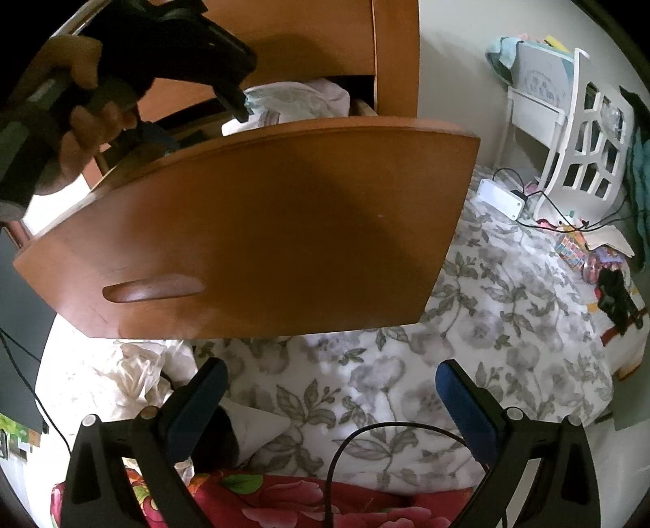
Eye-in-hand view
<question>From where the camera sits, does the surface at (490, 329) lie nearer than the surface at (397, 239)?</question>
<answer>no</answer>
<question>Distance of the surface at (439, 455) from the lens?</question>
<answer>0.211 m</answer>
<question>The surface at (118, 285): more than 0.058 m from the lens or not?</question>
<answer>yes</answer>
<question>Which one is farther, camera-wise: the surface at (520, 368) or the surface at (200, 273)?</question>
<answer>the surface at (520, 368)</answer>
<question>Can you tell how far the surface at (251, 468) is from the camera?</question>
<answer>0.218 m</answer>
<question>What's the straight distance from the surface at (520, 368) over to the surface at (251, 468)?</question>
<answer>0.367 m</answer>
